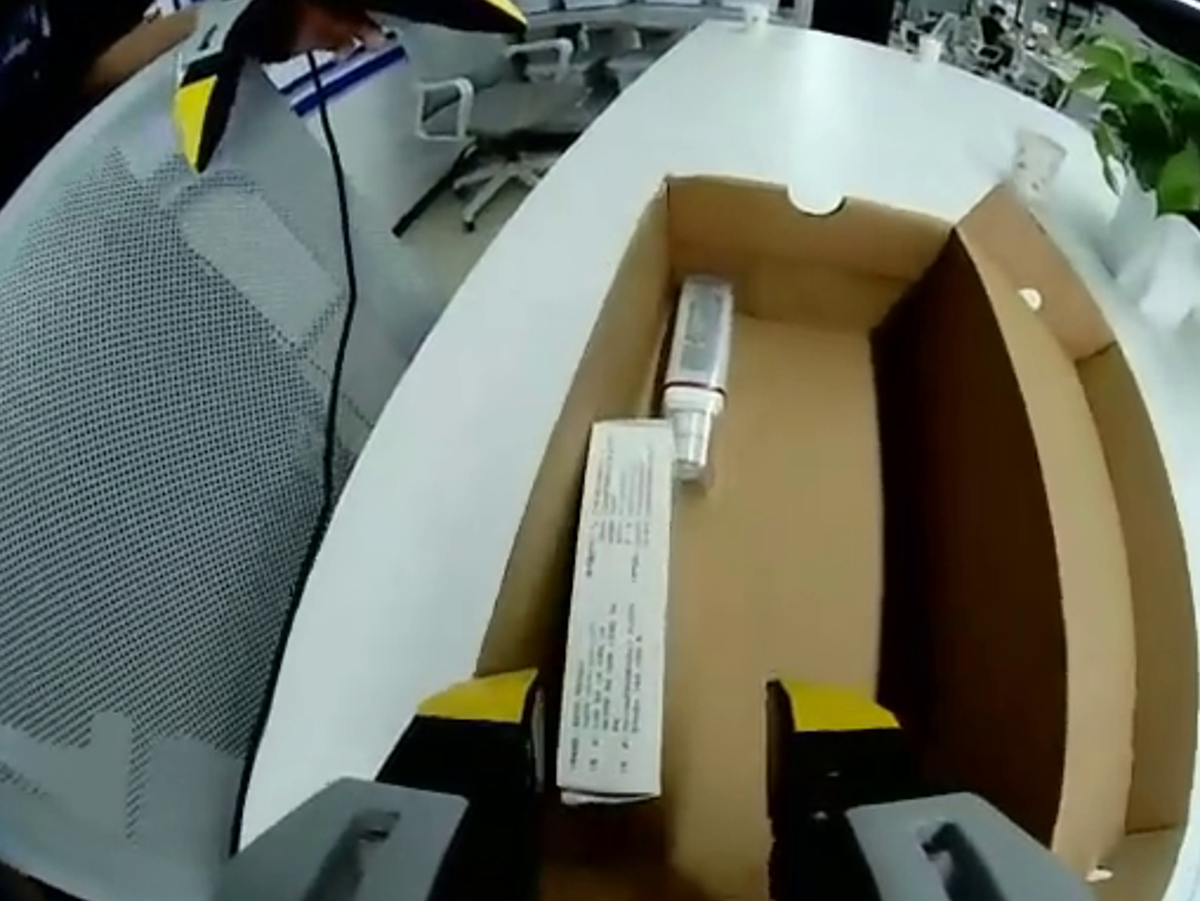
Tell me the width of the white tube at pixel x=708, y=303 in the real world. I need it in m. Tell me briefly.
I'd put it at 0.03 m.
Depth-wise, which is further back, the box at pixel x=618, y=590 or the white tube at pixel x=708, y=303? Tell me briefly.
I'd go with the white tube.
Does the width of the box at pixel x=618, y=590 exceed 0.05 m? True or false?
False.
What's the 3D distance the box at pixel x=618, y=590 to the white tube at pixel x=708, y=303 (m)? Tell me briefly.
That's roughly 0.17 m.
